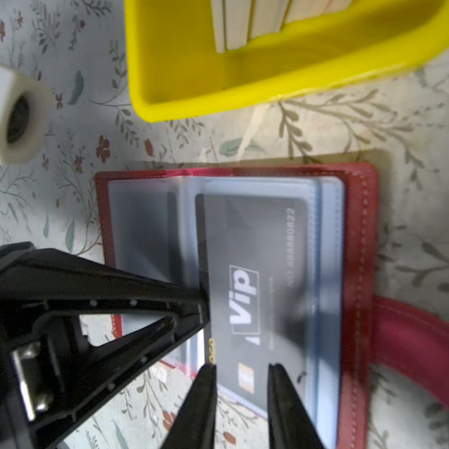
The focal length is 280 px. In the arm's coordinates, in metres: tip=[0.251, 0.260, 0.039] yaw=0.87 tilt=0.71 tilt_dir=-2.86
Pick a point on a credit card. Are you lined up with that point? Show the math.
Credit card: at (259, 252)
Where the gripper would land if lowered vertically: (272, 357)
Offset right in the picture ≈ -0.005 m
Offset up in the picture ≈ 0.038 m
Picture right, in the arm's axes = (cos(yaw), sin(yaw)) = (cos(0.87), sin(0.87)) = (0.645, 0.764)
Picture up, in the arm's axes = (-sin(yaw), cos(yaw)) = (-0.764, 0.645)
Move = offset right × picture right + offset up × picture up = -0.005 × (0.645, 0.764) + 0.038 × (-0.764, 0.645) = (-0.032, 0.021) m
Target = tip + move = (0.251, 0.260) + (-0.032, 0.021) = (0.219, 0.281) m
Length of the move = √((-0.032)² + 0.021²) = 0.038 m
Lined up (within 0.02 m)? 0.038 ≥ 0.02, so no
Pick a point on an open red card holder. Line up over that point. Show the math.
Open red card holder: at (360, 252)
Where the gripper would land if lowered vertically: (272, 357)
Offset right in the picture ≈ 0.029 m
Offset up in the picture ≈ 0.042 m
Picture right, in the arm's axes = (cos(yaw), sin(yaw)) = (cos(0.87), sin(0.87)) = (0.645, 0.764)
Picture up, in the arm's axes = (-sin(yaw), cos(yaw)) = (-0.764, 0.645)
Move = offset right × picture right + offset up × picture up = 0.029 × (0.645, 0.764) + 0.042 × (-0.764, 0.645) = (-0.013, 0.049) m
Target = tip + move = (0.251, 0.260) + (-0.013, 0.049) = (0.238, 0.309) m
Length of the move = √((-0.013)² + 0.049²) = 0.051 m
Lined up to begin with (within 0.02 m)? 0.051 ≥ 0.02, so no
